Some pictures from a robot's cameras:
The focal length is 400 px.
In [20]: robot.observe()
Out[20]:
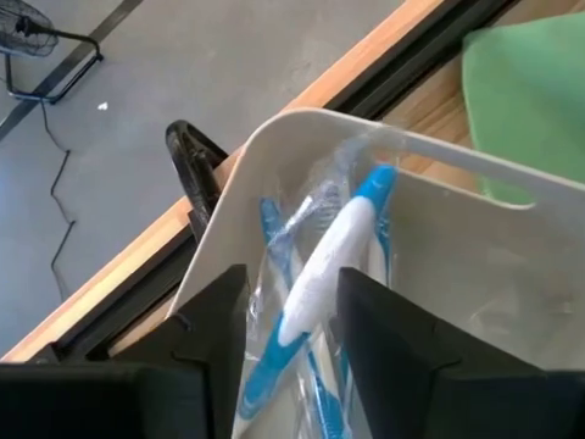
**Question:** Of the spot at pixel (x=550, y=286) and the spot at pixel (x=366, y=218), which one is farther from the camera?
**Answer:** the spot at pixel (x=550, y=286)

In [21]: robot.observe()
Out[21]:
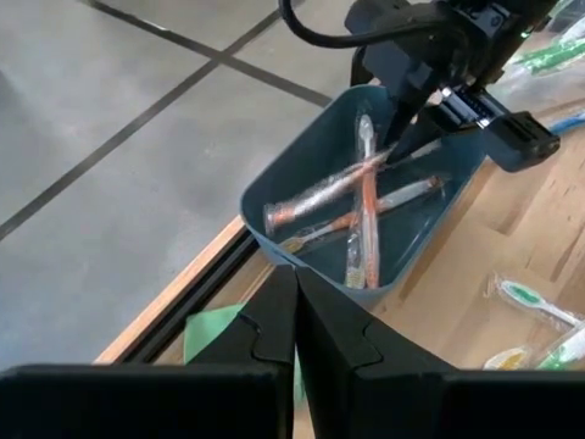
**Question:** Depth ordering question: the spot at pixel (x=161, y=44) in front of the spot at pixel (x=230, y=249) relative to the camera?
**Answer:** no

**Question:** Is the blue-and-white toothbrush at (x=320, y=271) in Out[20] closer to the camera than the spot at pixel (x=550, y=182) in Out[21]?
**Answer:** yes

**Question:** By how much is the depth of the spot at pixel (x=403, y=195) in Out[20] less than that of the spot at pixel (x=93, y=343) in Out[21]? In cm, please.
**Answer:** 104.1cm

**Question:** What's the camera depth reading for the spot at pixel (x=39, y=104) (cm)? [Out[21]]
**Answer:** ~197.9cm

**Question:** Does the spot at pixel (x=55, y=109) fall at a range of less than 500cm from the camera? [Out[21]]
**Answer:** yes

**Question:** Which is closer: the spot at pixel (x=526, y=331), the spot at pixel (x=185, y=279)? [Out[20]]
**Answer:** the spot at pixel (x=185, y=279)

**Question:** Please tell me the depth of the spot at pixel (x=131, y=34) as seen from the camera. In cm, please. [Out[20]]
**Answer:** ~139.5cm

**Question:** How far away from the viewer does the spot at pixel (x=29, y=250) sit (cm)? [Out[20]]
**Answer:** ~131.2cm

